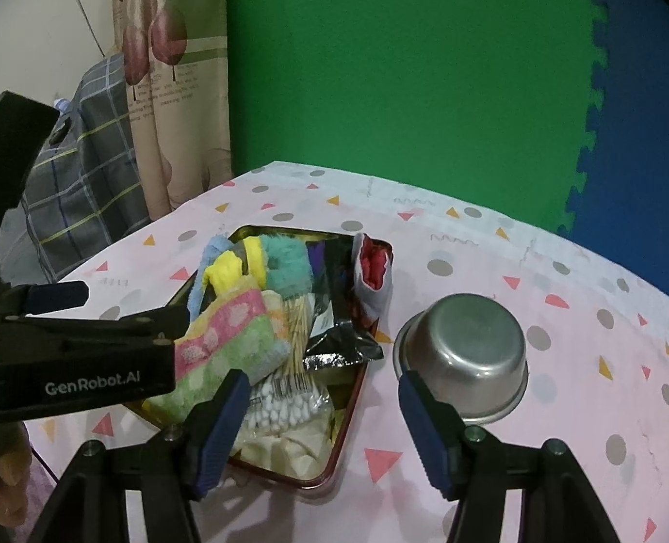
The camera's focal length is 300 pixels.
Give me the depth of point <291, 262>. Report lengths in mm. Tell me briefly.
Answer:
Point <291, 262> has a depth from the camera of 262 millimetres.
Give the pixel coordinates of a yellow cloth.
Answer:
<229, 270>
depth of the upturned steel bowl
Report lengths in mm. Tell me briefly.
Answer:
The upturned steel bowl has a depth from the camera of 202 millimetres.
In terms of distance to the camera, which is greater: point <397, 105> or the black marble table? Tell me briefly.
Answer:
No black marble table in view, so I can't say.
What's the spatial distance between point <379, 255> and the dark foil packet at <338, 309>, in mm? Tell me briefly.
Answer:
Point <379, 255> and the dark foil packet at <338, 309> sit about 57 millimetres from each other.
